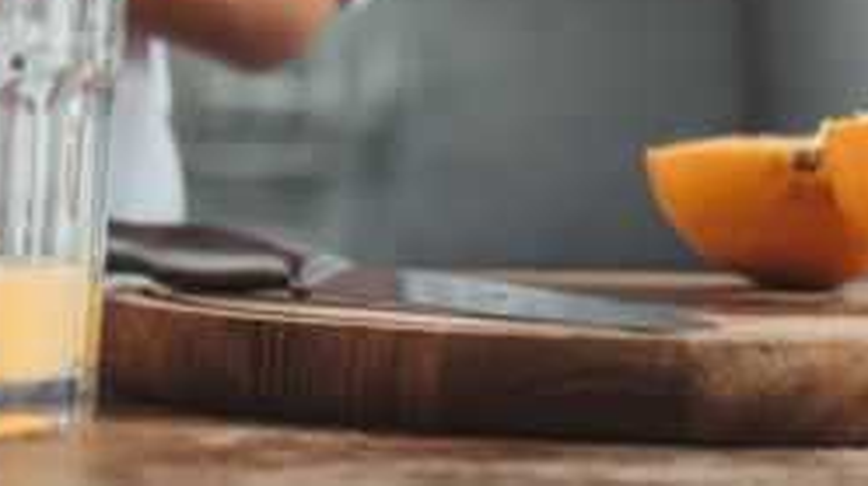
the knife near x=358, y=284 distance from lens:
115 centimetres
